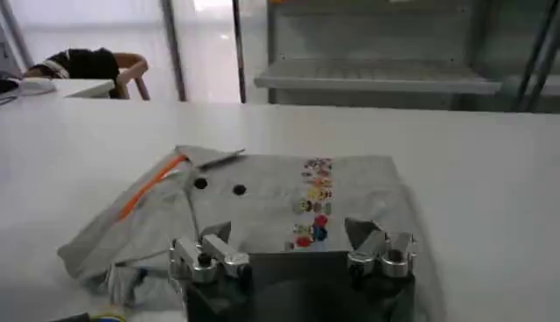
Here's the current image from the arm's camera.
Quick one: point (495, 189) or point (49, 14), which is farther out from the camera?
point (49, 14)
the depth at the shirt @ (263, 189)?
approximately 28.5 cm
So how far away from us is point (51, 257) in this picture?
approximately 26.1 cm
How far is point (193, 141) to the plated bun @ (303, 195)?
not in the image
